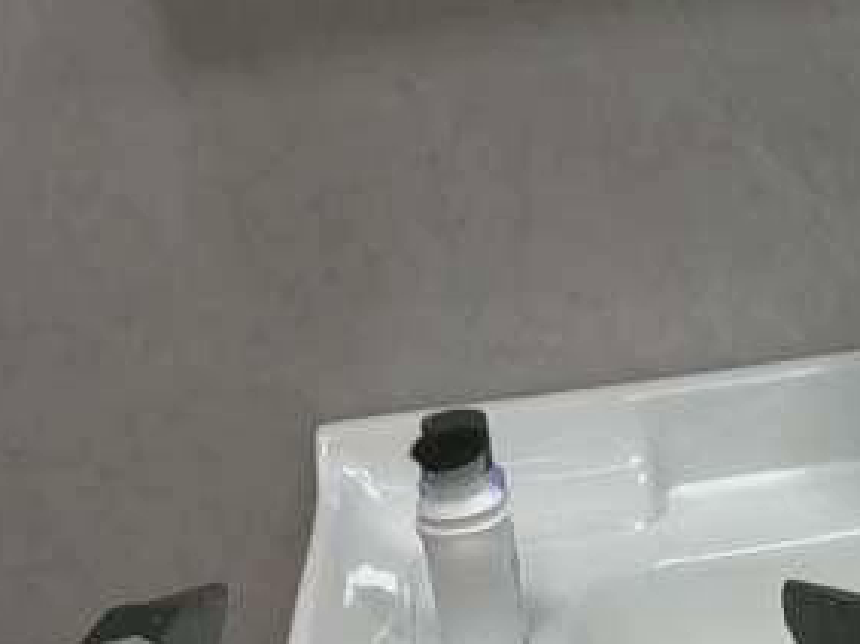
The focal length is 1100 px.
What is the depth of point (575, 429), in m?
0.71
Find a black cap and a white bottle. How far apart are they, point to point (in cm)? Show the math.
Black cap: at (451, 445), depth ~ 45.7 cm
White bottle: at (463, 520), depth ~ 45.2 cm
Gap in the image plane ~ 3.1 cm
Depth gap = 45.7 - 45.2 = 0.5 cm
Distance = sqrt(gap in the image plane**2 + depth gap**2) = sqrt(3.1**2 + 0.5**2) = 3.1 cm
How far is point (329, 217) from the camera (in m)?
0.69
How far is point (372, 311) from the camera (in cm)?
70.7
